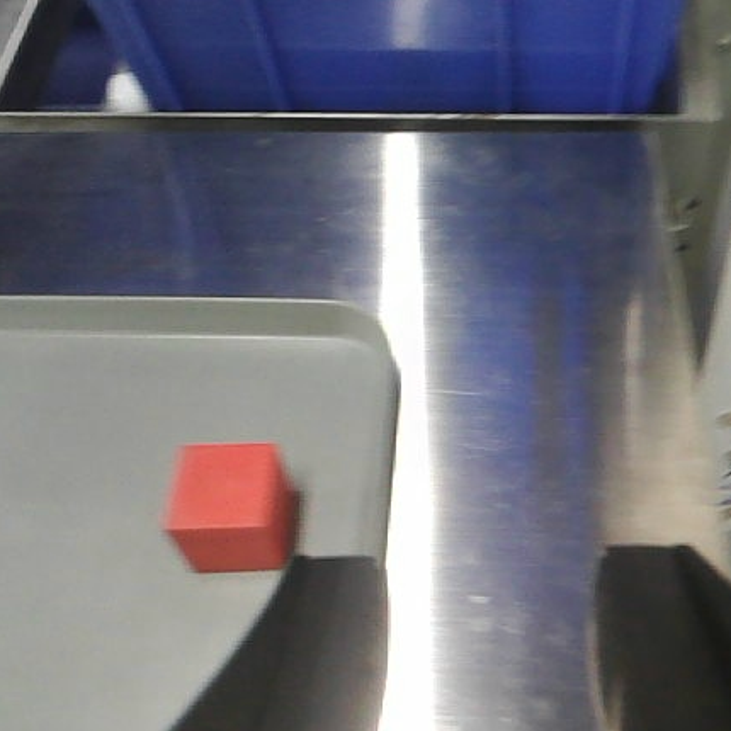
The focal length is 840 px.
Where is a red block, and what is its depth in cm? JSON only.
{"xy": [230, 521], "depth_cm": 28.4}
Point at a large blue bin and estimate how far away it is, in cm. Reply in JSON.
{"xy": [580, 56], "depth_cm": 47.1}
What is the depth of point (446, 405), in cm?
36.3
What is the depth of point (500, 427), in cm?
35.5
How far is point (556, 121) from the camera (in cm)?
49.3
